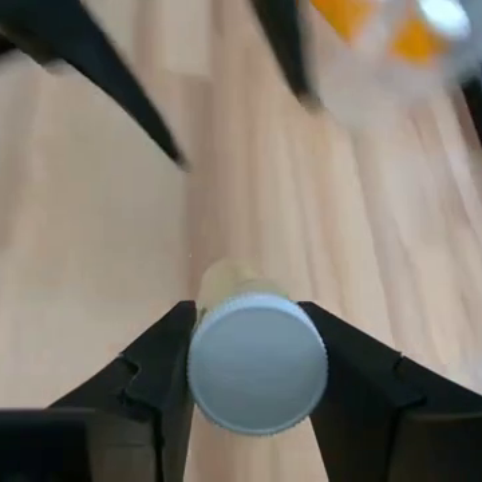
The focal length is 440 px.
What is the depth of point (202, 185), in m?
0.31
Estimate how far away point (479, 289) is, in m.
0.33
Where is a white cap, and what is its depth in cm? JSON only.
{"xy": [256, 364], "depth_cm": 8.2}
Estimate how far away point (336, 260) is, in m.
0.31
